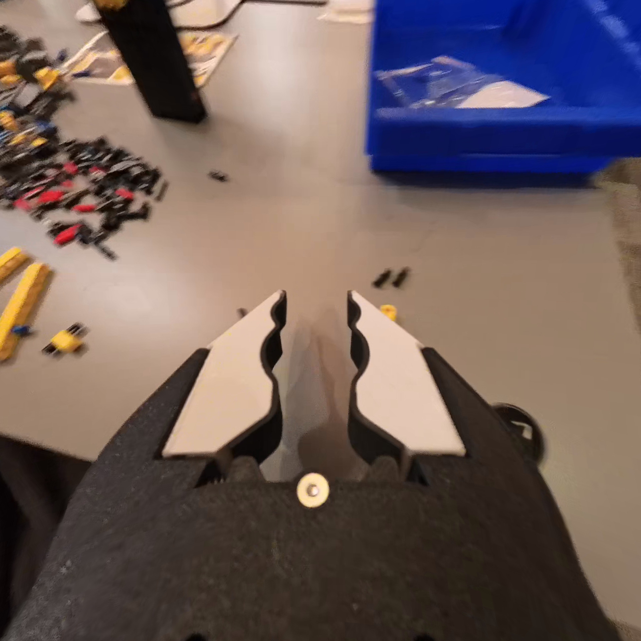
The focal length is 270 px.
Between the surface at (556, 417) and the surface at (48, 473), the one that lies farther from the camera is the surface at (48, 473).
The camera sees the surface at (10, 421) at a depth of 15.4 cm.
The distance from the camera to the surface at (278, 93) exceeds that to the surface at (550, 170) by 6.9 cm.
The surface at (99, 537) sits 4.9 cm from the camera.
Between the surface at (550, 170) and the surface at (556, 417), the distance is 20.0 cm.
